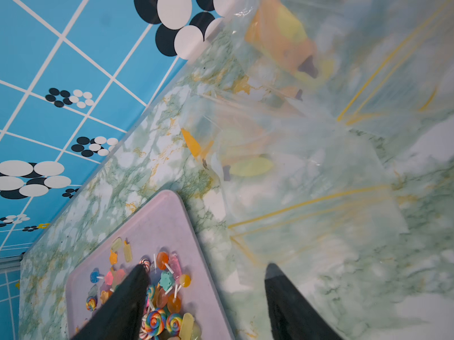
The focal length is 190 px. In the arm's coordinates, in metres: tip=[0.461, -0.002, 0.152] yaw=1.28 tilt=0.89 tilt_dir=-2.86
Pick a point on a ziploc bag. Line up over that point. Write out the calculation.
Ziploc bag: pixel (311, 207)
Going straight down, the gripper lands at: (271, 245)
Error right in the picture ≈ 0.042 m
Error up in the picture ≈ 0.037 m
Picture right, in the arm's axes = (cos(yaw), sin(yaw)) = (cos(1.28), sin(1.28)) = (0.287, 0.958)
Picture up, in the arm's axes = (-sin(yaw), cos(yaw)) = (-0.958, 0.287)
Move = error right * picture right + error up * picture up = 0.042 * (0.287, 0.958) + 0.037 * (-0.958, 0.287) = (-0.023, 0.051) m
Goal = tip + move = (0.461, -0.002) + (-0.023, 0.051) = (0.438, 0.049) m
Length of the move = sqrt((-0.023)^2 + 0.051^2) = 0.056 m
Lined up to begin with (within 0.02 m)? 0.056 >= 0.02, so no
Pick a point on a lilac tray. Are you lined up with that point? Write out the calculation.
Lilac tray: pixel (158, 229)
Going straight down, the gripper lands at: (271, 245)
Error right in the picture ≈ -0.171 m
Error up in the picture ≈ 0.008 m
Picture right, in the arm's axes = (cos(yaw), sin(yaw)) = (cos(1.28), sin(1.28)) = (0.287, 0.958)
Picture up, in the arm's axes = (-sin(yaw), cos(yaw)) = (-0.958, 0.287)
Move = error right * picture right + error up * picture up = -0.171 * (0.287, 0.958) + 0.008 * (-0.958, 0.287) = (-0.057, -0.162) m
Goal = tip + move = (0.461, -0.002) + (-0.057, -0.162) = (0.404, -0.164) m
Length of the move = sqrt((-0.057)^2 + (-0.162)^2) = 0.172 m
Lined up (within 0.02 m)? 0.172 >= 0.02, so no
